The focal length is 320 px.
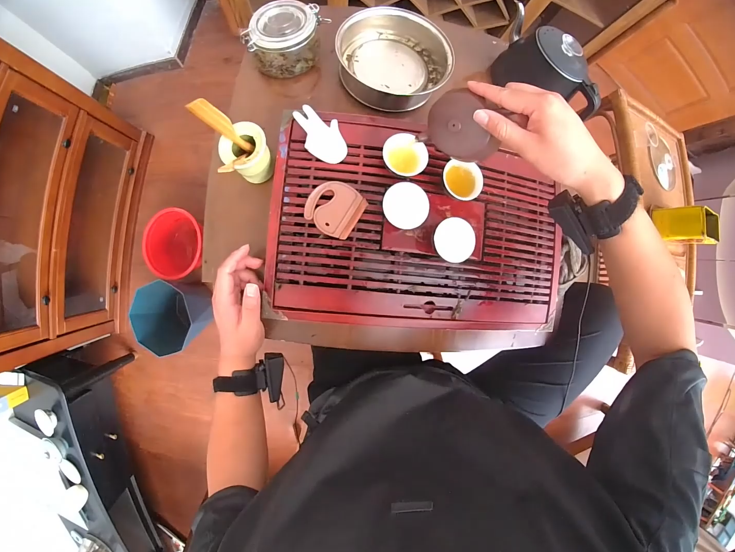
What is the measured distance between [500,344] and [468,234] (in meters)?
0.224

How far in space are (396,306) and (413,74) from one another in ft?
1.148

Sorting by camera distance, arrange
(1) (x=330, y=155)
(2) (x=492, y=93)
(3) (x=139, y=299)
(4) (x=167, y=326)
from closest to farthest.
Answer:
(2) (x=492, y=93), (1) (x=330, y=155), (3) (x=139, y=299), (4) (x=167, y=326)

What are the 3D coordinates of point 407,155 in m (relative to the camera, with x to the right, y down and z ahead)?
(0.050, -0.148, 0.373)

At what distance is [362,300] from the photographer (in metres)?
0.402

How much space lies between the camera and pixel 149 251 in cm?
84.5

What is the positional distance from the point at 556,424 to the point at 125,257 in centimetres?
211.8

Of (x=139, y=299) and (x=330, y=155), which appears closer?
(x=330, y=155)

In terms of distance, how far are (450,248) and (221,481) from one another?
0.423 meters

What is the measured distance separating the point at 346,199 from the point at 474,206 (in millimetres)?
171

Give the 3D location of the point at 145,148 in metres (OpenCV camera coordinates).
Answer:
(-0.853, -0.498, 0.943)

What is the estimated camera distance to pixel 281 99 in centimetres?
42.8

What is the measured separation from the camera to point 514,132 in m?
0.242

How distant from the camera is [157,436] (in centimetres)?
103.0

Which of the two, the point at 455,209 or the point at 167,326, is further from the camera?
the point at 167,326

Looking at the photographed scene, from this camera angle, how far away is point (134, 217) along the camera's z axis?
97.2 cm

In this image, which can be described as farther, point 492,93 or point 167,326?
point 167,326

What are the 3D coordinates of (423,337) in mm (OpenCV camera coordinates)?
(84, 91, 462)

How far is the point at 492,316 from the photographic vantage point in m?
0.425

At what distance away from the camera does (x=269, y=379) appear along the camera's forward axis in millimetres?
414

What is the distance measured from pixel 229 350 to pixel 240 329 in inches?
1.62

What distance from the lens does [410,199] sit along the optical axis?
0.353m

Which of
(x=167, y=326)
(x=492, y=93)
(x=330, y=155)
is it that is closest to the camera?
(x=492, y=93)
